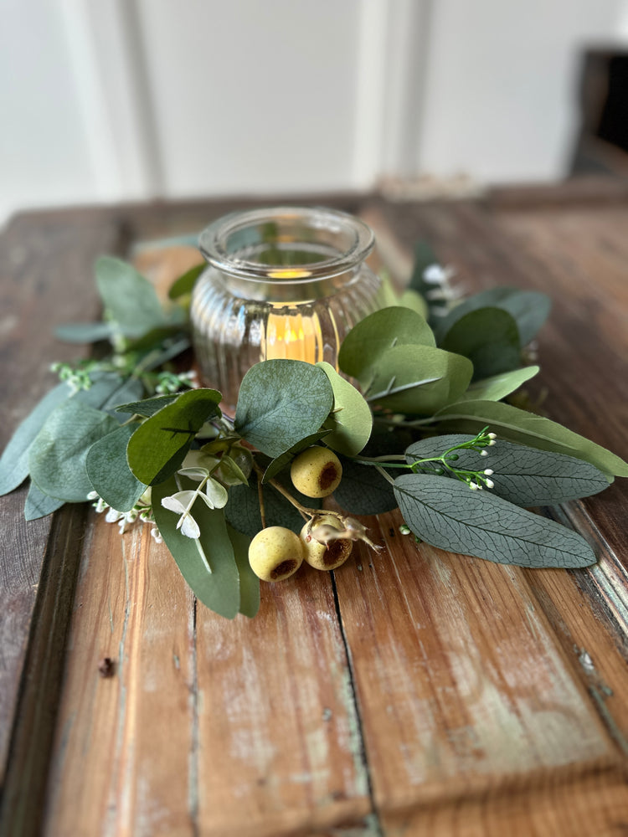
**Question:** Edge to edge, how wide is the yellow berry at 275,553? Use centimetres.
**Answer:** ~2.2 cm

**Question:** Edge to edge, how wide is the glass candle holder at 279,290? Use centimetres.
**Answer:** ~10.9 cm

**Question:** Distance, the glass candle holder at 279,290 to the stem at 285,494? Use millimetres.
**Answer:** ~129 mm

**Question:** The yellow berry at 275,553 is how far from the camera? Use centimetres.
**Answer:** ~34.3 cm

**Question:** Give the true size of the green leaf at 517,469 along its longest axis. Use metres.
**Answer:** ~0.086 m

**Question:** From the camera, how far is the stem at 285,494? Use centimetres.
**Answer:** ~37.3 cm

